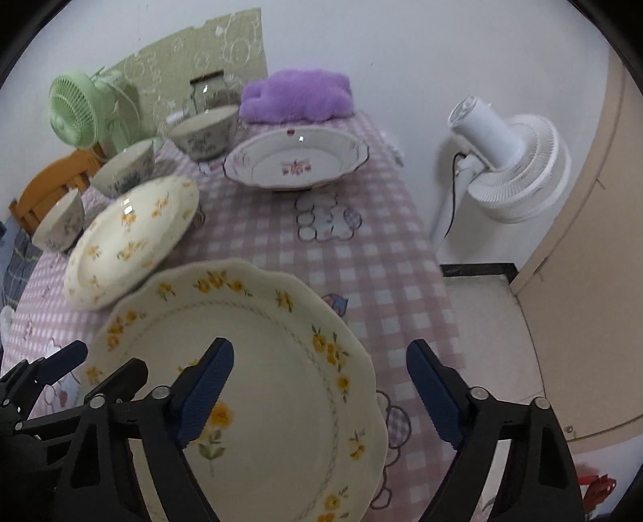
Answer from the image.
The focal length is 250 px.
(1) Find the distance between the spot at (336, 350) and the camera.
Solution: 130 millimetres
(2) Has the spot at (182, 417) got more than 100 millimetres of space between it and the camera?
Solution: No
(3) I want to know how far the spot at (297, 204) is from the camera.
Solution: 253 millimetres
(4) Please report the distance between the lens and the spot at (440, 165).
Solution: 587 millimetres
